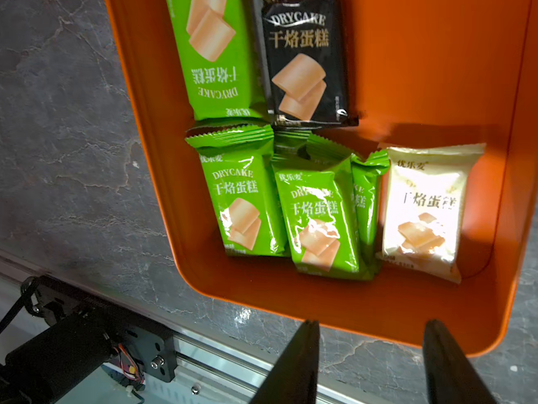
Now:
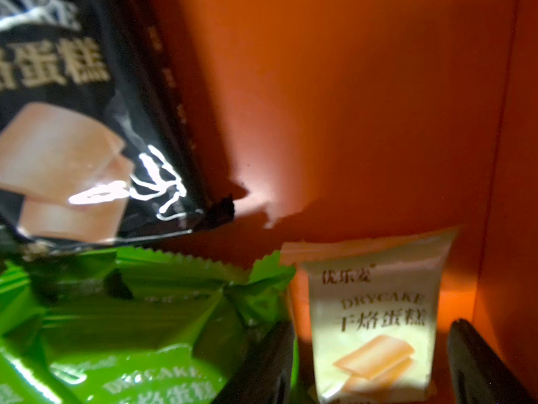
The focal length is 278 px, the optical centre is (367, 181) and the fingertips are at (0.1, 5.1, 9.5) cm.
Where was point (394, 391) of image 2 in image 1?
[430, 261]
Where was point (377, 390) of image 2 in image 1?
[419, 257]
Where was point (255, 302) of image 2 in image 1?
[365, 176]
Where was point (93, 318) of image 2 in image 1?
[293, 159]
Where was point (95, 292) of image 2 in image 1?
[293, 154]
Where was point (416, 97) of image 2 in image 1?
[467, 68]
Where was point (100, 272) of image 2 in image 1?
[298, 145]
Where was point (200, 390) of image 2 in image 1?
[330, 206]
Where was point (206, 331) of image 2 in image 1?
[341, 172]
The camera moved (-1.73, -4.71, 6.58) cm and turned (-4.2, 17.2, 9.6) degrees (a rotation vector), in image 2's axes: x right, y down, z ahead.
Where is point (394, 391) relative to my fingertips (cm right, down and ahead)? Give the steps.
Same point in image 1: (430, 261)
Lens distortion: small
With the camera's turn undone = (430, 261) rotated by (4.2, -17.2, -9.6) degrees = (356, 233)
Parallax in y = 233 − 391 = -158 px
Pixels from centre = 233 − 181 = 52 px
Depth = (focal length × move down − pixels from centre × move ahead) / parallax = (278 × (-4.71) − 52 × 6.58) / (-158) = (-1309.38 − 342.16) / (-158) = -1651.54 / (-158) = 10.5 cm
Right of the camera ≈ 1.0 cm
Down from the camera ≈ 7.4 cm
Offset = (right, down, depth) − fingertips = (1.0, 7.4, 10.5) − (0.1, 5.1, 9.5) = (0.9, 2.3, 1.0) cm
Between the fingers? no
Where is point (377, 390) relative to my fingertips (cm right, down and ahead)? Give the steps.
Same point in image 1: (419, 257)
Lens distortion: small
With the camera's turn undone = (419, 257) rotated by (4.2, -17.2, -9.6) degrees = (345, 232)
Parallax in y = 232 − 390 = -158 px
Pixels from centre = 232 − 181 = 51 px
Depth = (focal length × move down − pixels from centre × move ahead) / parallax = (278 × (-4.71) − 51 × 6.58) / (-158) = (-1309.38 − 335.58) / (-158) = -1644.96 / (-158) = 10.4 cm
Right of the camera ≈ 0.4 cm
Down from the camera ≈ 7.3 cm
Offset = (right, down, depth) − fingertips = (0.4, 7.3, 10.4) − (0.1, 5.1, 9.5) = (0.3, 2.2, 0.9) cm
Between the fingers? no
